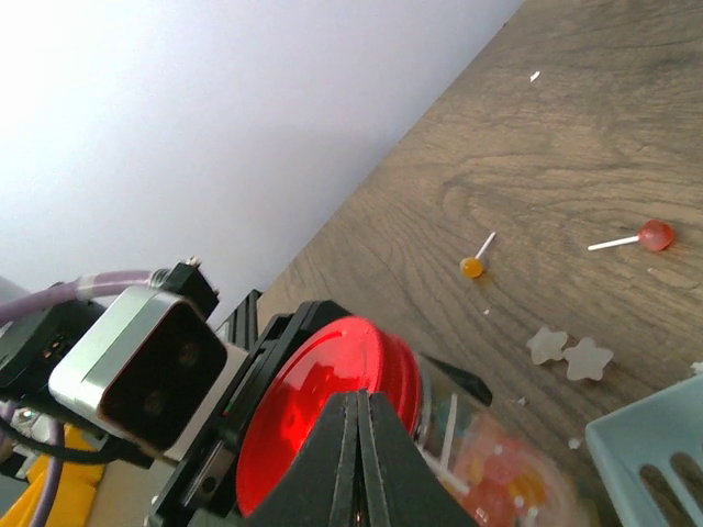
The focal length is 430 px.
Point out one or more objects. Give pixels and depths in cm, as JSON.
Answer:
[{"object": "red lollipop", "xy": [657, 234], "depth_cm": 20.5}, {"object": "jar", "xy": [489, 455], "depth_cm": 12.0}, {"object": "orange lollipop", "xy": [472, 267], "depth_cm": 29.7}]

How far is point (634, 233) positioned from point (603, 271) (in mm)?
26

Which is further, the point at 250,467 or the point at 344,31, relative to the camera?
the point at 344,31

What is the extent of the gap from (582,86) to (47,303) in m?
0.398

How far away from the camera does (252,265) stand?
682 mm

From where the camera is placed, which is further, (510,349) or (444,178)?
(444,178)

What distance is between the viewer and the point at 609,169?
269mm

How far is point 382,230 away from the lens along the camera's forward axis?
47.3 centimetres

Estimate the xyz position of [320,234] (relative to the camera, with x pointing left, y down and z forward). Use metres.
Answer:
(0.043, -0.043, 0.632)

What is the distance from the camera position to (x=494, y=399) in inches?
8.97

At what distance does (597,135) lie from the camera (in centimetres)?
29.8

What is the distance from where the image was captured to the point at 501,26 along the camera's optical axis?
61.4cm

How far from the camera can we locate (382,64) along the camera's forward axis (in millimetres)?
625

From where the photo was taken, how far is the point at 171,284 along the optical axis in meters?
0.153

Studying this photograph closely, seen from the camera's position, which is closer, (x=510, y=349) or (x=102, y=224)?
(x=510, y=349)

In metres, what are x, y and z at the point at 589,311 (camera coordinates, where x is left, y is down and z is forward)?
(-0.123, 0.024, 0.218)

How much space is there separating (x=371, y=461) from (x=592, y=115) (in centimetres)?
33.5

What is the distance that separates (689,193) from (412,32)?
1.674ft
